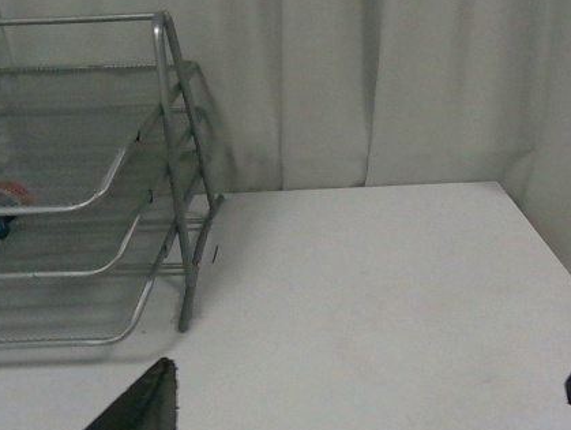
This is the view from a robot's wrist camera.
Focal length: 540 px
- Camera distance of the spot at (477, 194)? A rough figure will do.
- ~74 cm.
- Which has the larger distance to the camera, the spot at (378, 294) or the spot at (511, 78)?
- The spot at (511, 78).
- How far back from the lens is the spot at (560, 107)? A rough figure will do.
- ~65 cm.
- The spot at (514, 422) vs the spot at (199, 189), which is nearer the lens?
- The spot at (514, 422).
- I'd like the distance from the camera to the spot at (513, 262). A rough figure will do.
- ~59 cm.
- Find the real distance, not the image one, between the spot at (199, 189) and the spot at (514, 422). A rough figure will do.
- ~48 cm.
